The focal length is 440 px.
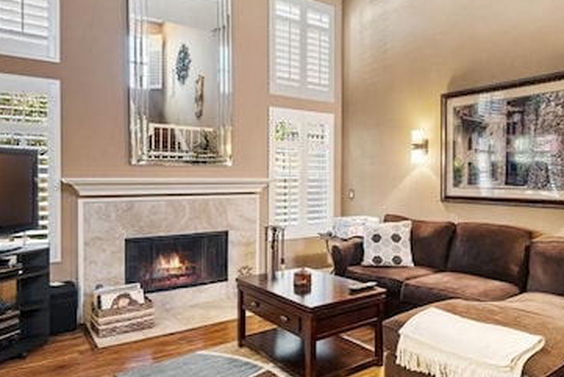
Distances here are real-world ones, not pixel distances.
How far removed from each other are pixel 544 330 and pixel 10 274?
3.52 m

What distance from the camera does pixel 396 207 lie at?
4962 mm

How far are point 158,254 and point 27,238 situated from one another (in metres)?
1.11

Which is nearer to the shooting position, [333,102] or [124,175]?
[124,175]

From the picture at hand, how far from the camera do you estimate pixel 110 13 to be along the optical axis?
14.5 ft

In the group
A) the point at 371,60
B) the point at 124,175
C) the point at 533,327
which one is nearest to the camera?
the point at 533,327

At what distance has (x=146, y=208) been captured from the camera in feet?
14.8

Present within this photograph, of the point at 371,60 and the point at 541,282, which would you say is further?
the point at 371,60

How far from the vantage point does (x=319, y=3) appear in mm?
5672

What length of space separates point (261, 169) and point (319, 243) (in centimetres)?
122

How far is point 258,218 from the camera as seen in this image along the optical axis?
5148 millimetres

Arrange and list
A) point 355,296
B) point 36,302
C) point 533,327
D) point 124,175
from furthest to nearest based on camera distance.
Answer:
point 124,175, point 36,302, point 355,296, point 533,327

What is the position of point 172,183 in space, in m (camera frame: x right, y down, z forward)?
(-1.06, -0.04, 4.62)

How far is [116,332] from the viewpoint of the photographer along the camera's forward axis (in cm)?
381

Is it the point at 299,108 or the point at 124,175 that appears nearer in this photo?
the point at 124,175

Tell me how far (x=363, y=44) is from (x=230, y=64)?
1706mm

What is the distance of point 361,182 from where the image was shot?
18.0 feet

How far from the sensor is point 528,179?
354cm

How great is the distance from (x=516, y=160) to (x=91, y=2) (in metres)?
4.05

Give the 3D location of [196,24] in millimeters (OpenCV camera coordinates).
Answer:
(-848, -1689, 4833)

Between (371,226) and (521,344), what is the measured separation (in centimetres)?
246

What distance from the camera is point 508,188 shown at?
3.71 m

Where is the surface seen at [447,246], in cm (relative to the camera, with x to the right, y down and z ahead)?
(159, 55, 401)
